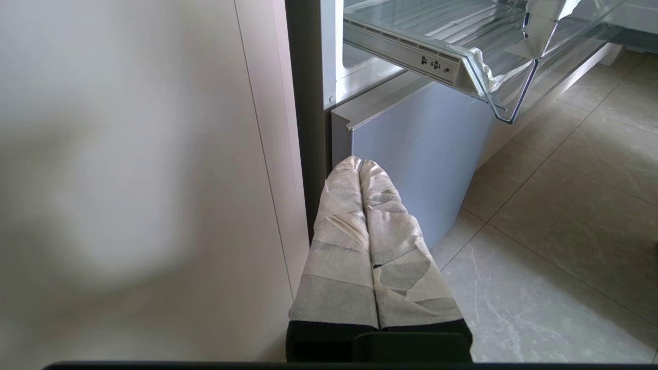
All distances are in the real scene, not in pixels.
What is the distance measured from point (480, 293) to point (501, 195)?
1.560 ft

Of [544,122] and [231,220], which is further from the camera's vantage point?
[544,122]

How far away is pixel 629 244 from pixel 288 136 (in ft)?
4.658

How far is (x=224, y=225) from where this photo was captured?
0.536 m

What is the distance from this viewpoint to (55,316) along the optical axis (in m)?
0.416

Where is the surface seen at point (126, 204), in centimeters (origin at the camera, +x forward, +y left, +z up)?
(40.2, 23.2, -2.4)

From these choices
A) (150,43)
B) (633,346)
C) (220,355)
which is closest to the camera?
(150,43)

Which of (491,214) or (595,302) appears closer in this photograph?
(595,302)

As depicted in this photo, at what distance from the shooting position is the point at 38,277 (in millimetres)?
377

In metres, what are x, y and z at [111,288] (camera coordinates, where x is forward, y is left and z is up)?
(0.450, 0.281, -0.138)

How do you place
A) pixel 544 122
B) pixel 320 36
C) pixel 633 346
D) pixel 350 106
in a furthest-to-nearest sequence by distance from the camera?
pixel 544 122 → pixel 633 346 → pixel 350 106 → pixel 320 36

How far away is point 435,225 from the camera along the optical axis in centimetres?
106.6

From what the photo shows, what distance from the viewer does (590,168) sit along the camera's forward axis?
1508mm

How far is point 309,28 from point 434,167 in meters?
0.477

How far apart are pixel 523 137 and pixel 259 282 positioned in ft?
4.966

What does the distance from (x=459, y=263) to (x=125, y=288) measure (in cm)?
105.8

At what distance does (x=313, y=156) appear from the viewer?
0.604 meters

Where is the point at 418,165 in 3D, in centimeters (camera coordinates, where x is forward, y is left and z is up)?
(72.6, -19.9, 4.1)

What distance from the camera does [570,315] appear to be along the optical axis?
3.508 ft

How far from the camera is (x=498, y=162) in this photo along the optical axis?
1.536m

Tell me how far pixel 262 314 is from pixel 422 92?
579mm

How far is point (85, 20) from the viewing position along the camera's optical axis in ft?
0.941

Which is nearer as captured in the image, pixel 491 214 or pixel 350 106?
pixel 350 106
